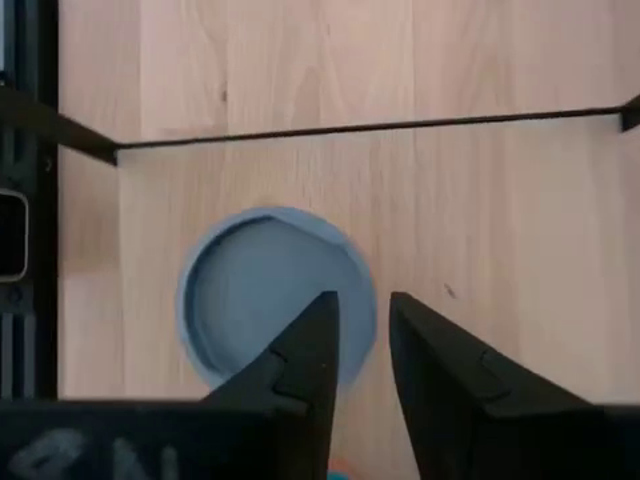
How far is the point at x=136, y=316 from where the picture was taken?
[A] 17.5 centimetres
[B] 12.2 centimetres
A
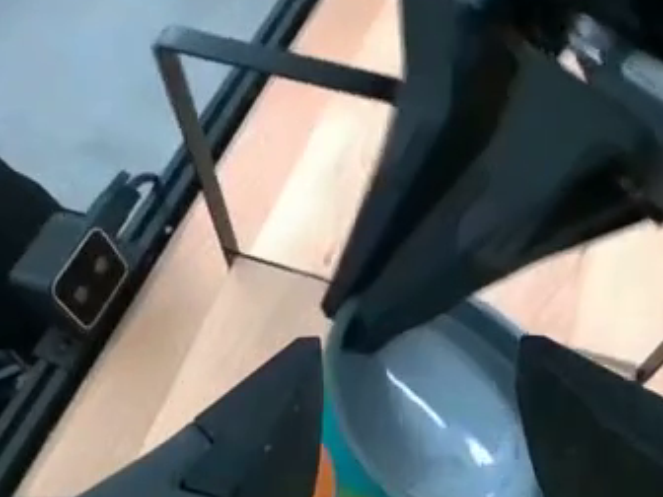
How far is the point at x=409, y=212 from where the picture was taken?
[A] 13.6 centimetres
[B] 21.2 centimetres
A
